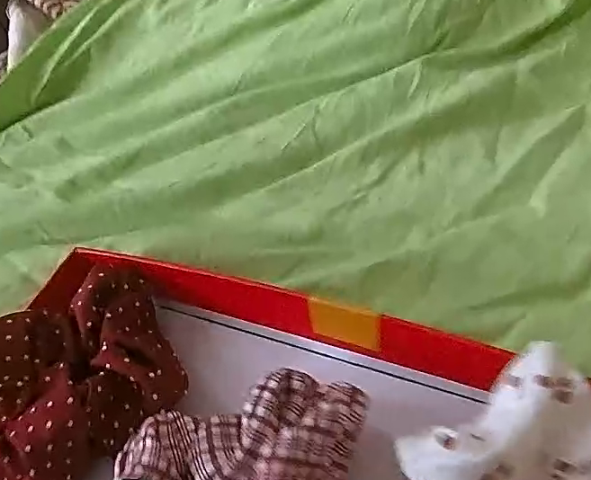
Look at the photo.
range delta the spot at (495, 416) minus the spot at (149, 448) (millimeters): -21
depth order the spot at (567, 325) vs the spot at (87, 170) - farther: spot at (87, 170)
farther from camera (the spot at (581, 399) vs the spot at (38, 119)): spot at (38, 119)
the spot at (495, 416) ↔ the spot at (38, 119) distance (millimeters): 367
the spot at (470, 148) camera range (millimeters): 274
